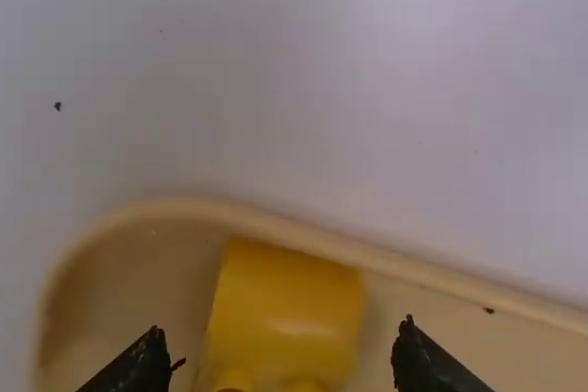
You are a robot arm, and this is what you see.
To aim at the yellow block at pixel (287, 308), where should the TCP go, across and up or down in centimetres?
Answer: right: 0.2 centimetres and up: 1.7 centimetres
